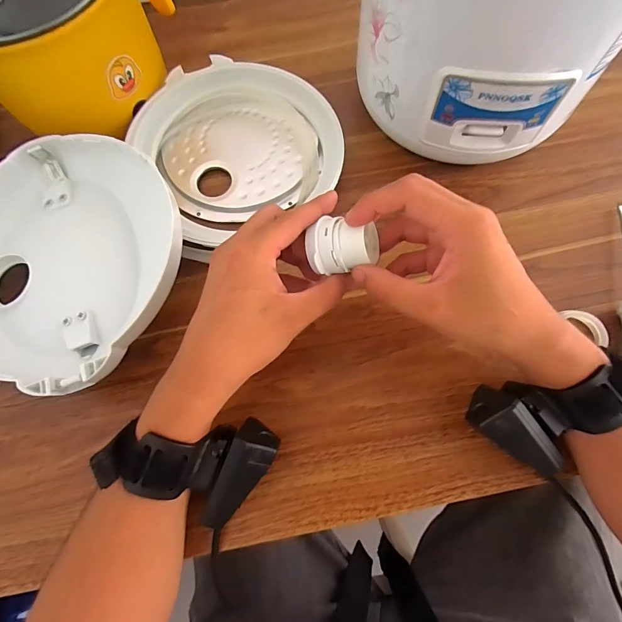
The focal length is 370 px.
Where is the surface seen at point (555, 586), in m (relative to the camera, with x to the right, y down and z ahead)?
(0.250, 0.281, 0.381)

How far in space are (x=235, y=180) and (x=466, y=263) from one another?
0.797ft

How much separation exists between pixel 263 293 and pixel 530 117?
0.247m

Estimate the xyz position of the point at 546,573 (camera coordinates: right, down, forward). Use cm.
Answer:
(24.7, 27.5, 39.0)

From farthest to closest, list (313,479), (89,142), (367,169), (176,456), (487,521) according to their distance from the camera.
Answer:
1. (487,521)
2. (367,169)
3. (89,142)
4. (313,479)
5. (176,456)

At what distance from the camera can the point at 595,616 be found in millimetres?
369

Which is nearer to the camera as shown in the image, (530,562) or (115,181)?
(115,181)

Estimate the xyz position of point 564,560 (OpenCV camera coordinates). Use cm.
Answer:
(26.6, 26.2, 39.2)

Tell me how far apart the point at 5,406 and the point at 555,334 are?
16.34 inches

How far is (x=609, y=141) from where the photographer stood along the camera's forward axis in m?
0.371

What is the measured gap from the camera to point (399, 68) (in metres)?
0.288

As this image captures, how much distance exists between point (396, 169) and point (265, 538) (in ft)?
1.110

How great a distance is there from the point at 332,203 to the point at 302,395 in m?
0.151

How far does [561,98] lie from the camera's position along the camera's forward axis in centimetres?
27.4

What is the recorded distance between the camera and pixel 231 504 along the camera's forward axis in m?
0.249

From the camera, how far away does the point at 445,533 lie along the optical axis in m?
0.467

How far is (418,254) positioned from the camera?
0.865 ft

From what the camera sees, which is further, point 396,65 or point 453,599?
point 453,599

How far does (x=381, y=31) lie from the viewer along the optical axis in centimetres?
27.9

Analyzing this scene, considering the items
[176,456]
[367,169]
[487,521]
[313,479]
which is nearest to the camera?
[176,456]

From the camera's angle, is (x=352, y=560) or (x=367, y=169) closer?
(x=367, y=169)

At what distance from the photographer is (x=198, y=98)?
379 mm

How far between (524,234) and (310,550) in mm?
420
